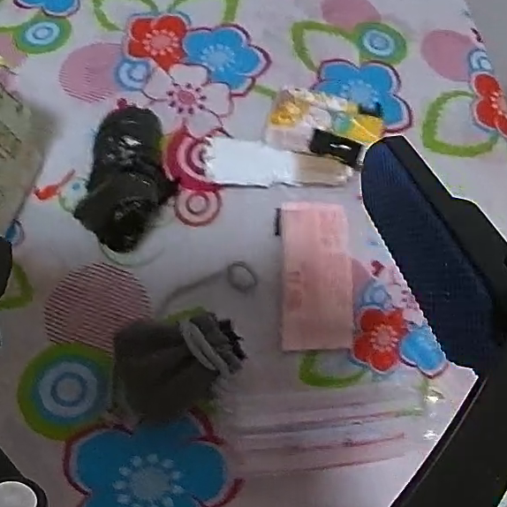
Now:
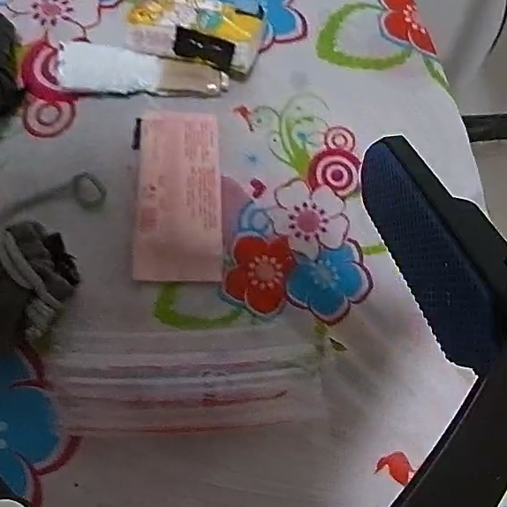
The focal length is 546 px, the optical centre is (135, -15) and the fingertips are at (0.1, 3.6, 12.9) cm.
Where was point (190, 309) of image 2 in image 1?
[327, 371]
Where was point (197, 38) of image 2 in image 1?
[331, 139]
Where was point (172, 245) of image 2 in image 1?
[313, 321]
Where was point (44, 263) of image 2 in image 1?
[225, 348]
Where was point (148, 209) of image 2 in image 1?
[294, 291]
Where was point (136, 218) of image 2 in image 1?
[283, 299]
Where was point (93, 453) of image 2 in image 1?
[253, 490]
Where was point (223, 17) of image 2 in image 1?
[351, 118]
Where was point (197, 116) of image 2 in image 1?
[328, 206]
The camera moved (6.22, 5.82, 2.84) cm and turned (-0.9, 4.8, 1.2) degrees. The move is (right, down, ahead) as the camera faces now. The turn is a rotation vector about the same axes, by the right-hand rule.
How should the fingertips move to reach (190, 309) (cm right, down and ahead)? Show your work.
Same point in image 1: (327, 371)
Lens distortion: too large to triangulate
Depth ≈ 20.0 cm
Right of the camera ≈ 2.3 cm
Down from the camera ≈ 13.7 cm
From the fingertips = (right, down, depth) − fingertips = (2.3, 13.7, 20.0) − (0.1, 3.6, 12.9) = (2.2, 10.1, 7.1) cm
If I closed now, would that point be between the fingertips? no
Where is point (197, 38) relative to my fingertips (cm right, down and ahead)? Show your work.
Same point in image 1: (331, 139)
Lens distortion: too large to triangulate
Depth ≈ 29.2 cm
Right of the camera = (x − centre x) × depth / focal length = (197 − 135) × 29.2 / 546 = 3.3 cm
Down from the camera = (y − centre y) × depth / focal length = (38 − (-15)) × 29.2 / 546 = 2.8 cm
From the fingertips = (right, down, depth) − fingertips = (3.3, 2.8, 29.2) − (0.1, 3.6, 12.9) = (3.2, -0.8, 16.3) cm
If I closed now, would that point be between the fingertips? no
